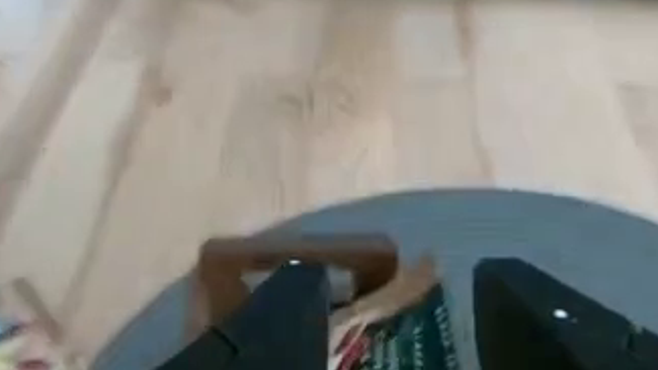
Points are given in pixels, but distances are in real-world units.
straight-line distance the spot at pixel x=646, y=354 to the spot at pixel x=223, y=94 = 335 millimeters
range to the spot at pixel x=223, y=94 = 383 millimeters
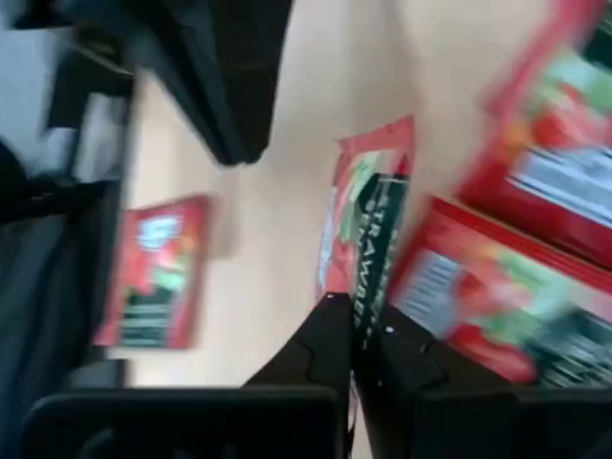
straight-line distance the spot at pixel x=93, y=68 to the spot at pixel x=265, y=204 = 176 millimeters
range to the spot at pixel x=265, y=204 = 180 millimeters
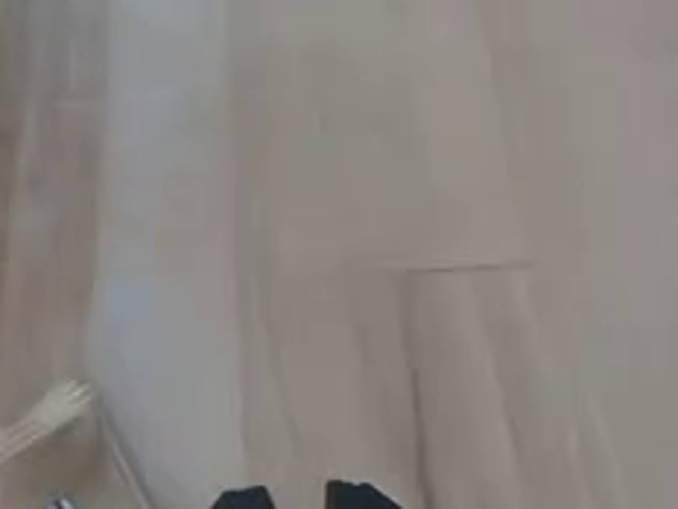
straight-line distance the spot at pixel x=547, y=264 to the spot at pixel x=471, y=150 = 24 millimeters
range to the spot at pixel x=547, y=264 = 157 millimeters
